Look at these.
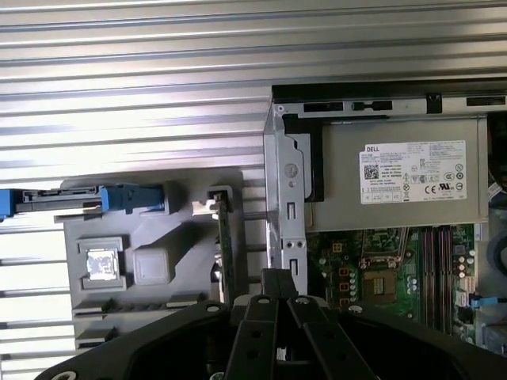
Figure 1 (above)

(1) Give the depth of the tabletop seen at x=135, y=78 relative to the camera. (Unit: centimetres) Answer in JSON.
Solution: {"result_cm": 37.2}
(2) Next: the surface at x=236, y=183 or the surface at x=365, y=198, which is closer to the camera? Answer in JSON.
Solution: {"result": "surface at x=365, y=198"}
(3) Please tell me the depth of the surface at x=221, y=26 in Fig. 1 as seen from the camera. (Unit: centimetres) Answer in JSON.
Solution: {"result_cm": 37.0}
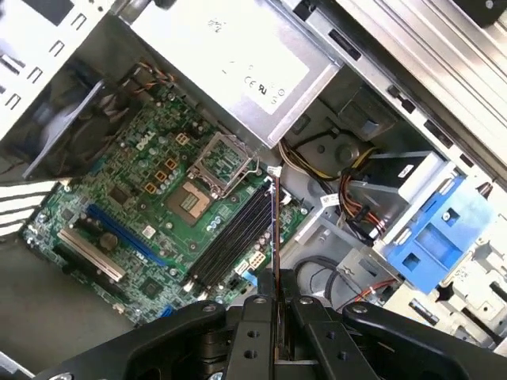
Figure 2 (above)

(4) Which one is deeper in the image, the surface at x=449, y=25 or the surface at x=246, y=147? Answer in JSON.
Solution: {"result": "surface at x=246, y=147"}
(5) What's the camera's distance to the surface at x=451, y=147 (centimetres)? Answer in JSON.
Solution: {"result_cm": 22.4}
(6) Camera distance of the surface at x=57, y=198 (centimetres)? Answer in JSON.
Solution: {"result_cm": 36.0}
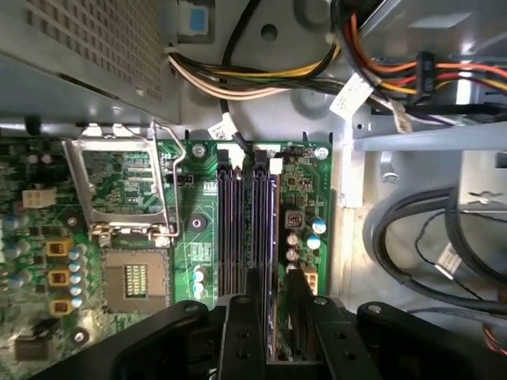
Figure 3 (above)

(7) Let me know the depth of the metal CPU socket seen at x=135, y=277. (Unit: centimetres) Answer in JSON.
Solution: {"result_cm": 19.2}
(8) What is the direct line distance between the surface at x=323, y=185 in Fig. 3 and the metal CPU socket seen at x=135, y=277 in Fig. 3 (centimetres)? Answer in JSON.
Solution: {"result_cm": 12.8}
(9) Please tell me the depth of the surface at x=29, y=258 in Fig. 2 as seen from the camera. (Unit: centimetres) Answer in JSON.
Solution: {"result_cm": 35.1}
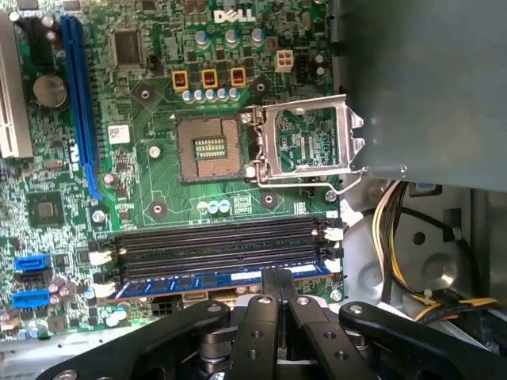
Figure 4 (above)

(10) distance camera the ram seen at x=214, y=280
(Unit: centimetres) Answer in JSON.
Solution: {"result_cm": 19.6}
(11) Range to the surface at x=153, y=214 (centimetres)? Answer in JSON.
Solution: {"result_cm": 21.0}
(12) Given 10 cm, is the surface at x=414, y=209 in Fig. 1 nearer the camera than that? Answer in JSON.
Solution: {"result": false}
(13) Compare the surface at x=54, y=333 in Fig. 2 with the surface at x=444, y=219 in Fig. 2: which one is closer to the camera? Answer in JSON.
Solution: {"result": "surface at x=444, y=219 in Fig. 2"}
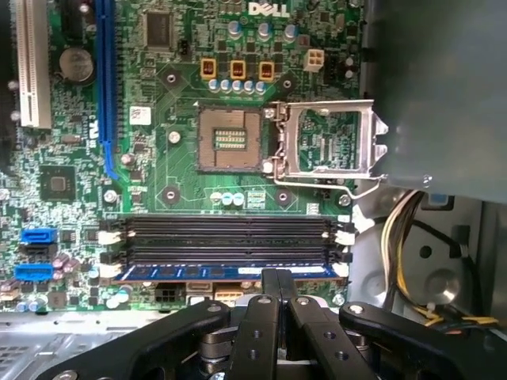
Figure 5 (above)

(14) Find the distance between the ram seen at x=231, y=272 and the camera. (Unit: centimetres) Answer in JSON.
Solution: {"result_cm": 19.9}
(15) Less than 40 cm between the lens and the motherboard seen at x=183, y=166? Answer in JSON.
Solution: {"result": true}
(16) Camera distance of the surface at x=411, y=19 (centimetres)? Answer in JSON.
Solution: {"result_cm": 16.9}
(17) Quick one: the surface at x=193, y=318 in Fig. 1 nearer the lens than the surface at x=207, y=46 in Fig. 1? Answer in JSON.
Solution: {"result": true}
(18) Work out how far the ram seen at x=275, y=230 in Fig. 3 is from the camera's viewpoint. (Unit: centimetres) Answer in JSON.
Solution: {"result_cm": 18.0}
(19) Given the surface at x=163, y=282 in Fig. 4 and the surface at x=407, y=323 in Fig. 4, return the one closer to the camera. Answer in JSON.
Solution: {"result": "surface at x=407, y=323 in Fig. 4"}
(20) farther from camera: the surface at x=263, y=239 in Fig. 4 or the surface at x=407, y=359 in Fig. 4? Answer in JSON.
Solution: {"result": "surface at x=263, y=239 in Fig. 4"}
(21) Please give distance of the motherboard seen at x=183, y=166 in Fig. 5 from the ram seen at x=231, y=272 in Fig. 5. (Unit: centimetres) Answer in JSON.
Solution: {"result_cm": 7.5}
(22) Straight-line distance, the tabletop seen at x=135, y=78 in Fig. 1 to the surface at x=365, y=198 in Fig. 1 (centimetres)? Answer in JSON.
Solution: {"result_cm": 30.2}
